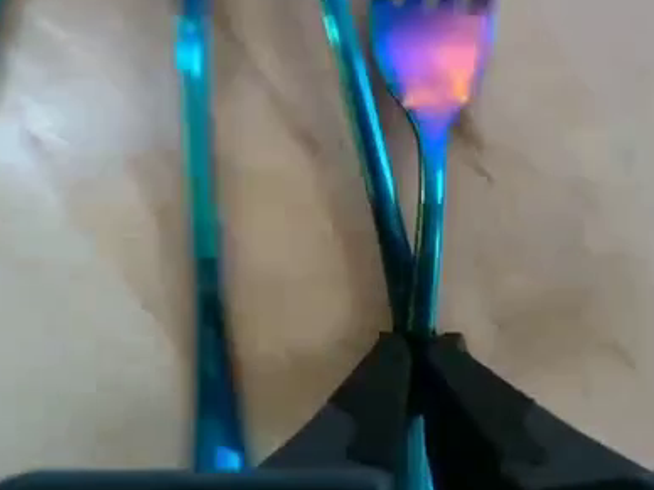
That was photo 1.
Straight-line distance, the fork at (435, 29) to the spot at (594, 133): 0.037 meters.
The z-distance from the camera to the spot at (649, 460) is 0.110 meters.
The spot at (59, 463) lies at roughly 0.107 meters from the camera.
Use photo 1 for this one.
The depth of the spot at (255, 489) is 0.034 meters.
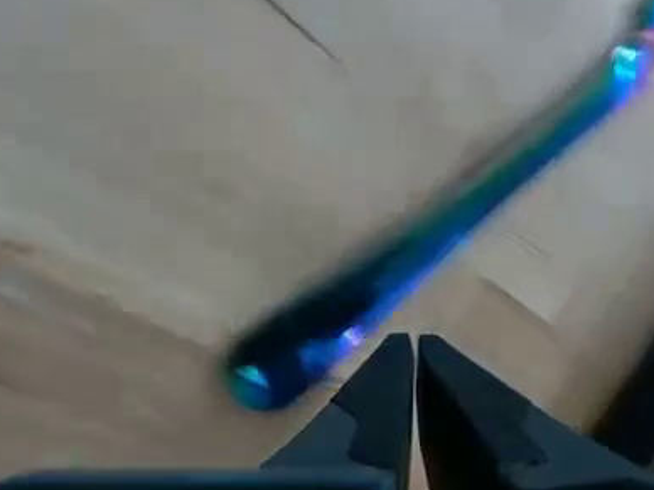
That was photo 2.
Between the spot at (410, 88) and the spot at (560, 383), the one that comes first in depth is the spot at (410, 88).
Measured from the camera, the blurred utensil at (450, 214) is 0.127 meters away.
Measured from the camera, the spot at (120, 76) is 0.097 meters away.
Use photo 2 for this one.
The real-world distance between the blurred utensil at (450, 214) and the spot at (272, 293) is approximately 0.045 meters.
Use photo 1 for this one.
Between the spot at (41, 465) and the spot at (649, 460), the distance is 0.124 meters.
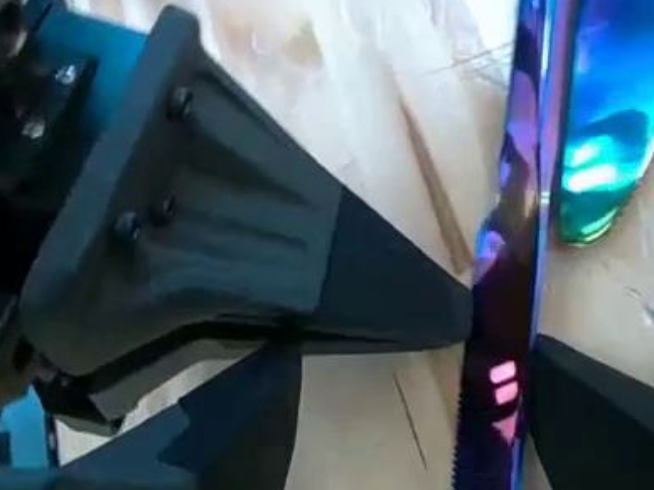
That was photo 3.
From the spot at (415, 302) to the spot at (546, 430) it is 0.032 meters.
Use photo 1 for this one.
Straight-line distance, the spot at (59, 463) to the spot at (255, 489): 0.091 meters.
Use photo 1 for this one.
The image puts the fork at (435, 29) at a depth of 0.101 meters.
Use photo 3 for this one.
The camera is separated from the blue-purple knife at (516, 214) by 0.101 meters.
